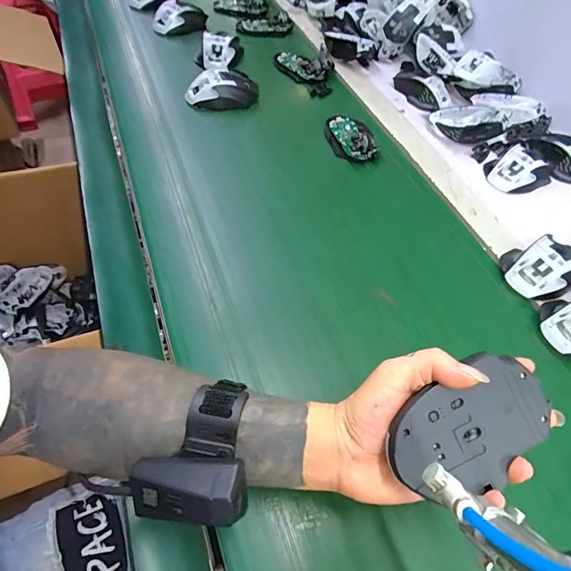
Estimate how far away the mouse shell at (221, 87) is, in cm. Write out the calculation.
Opposite edges: (186, 91), (259, 95)
Actual span ~ 12.0 cm
Span in the image = sqrt((259 - 186)**2 + (95 - 91)**2) = 73 px
Focal length ~ 390 px
Depth = focal length * actual span / span in the image = 390 * 12.0 / 73 = 64.1 cm
